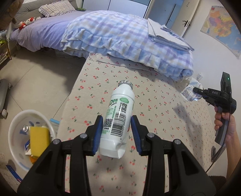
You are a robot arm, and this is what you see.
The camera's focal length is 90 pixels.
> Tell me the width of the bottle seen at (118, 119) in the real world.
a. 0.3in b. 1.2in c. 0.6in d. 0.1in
b
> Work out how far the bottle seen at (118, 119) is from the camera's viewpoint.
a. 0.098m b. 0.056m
a
